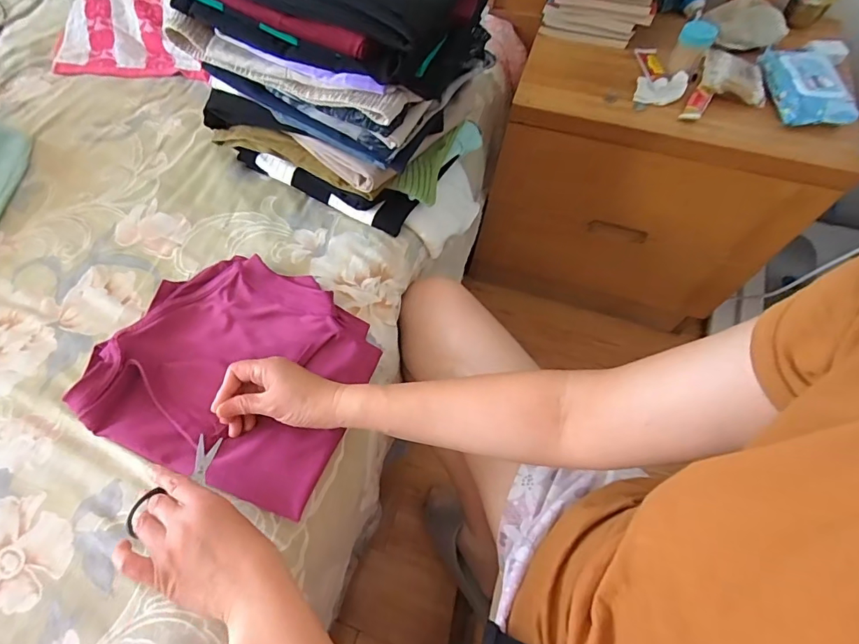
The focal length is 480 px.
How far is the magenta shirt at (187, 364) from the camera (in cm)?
54.8
